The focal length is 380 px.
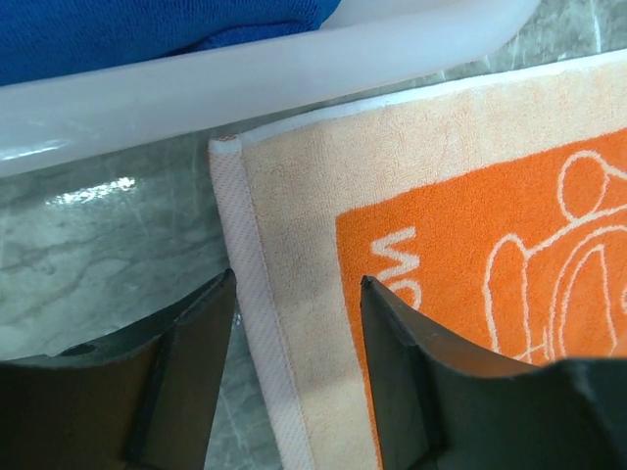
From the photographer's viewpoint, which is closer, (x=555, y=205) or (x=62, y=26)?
(x=62, y=26)

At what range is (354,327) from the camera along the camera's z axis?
0.691 feet

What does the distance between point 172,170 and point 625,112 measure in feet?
0.961

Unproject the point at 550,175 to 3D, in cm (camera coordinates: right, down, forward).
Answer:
(15.2, -3.9, 24.2)

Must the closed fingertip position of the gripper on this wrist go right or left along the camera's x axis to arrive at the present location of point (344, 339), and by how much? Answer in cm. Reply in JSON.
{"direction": "right", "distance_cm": 2.4}

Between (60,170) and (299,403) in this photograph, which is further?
(299,403)

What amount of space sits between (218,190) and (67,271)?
7.3cm

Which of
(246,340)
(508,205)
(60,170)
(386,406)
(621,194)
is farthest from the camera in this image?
(621,194)

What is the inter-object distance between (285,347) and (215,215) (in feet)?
0.253

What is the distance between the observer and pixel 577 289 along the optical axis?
26.7 cm

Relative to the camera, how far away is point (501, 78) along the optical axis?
221mm

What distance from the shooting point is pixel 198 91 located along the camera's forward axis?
7.2cm

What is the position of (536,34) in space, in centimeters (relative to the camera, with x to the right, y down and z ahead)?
(13.3, -12.1, 22.6)

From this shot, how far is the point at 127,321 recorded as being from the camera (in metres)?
0.172

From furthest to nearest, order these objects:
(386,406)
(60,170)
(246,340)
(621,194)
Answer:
(621,194), (246,340), (60,170), (386,406)

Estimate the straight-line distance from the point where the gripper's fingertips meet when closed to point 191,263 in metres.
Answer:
0.058

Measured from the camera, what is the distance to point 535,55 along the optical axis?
227mm

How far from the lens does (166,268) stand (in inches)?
6.86

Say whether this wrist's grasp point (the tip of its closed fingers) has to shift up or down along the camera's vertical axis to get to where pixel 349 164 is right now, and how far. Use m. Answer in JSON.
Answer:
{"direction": "up", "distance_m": 0.055}

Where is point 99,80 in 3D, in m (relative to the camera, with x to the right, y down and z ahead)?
(-0.037, -0.027, 0.066)

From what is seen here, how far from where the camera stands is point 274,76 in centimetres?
7.6

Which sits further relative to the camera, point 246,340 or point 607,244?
point 607,244

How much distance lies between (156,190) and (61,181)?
0.120 ft

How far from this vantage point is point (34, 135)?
66mm

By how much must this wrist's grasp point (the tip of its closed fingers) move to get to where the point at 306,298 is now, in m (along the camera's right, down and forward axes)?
(0.003, 0.014, 0.050)

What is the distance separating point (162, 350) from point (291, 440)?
0.512ft

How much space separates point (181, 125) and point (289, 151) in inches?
4.56
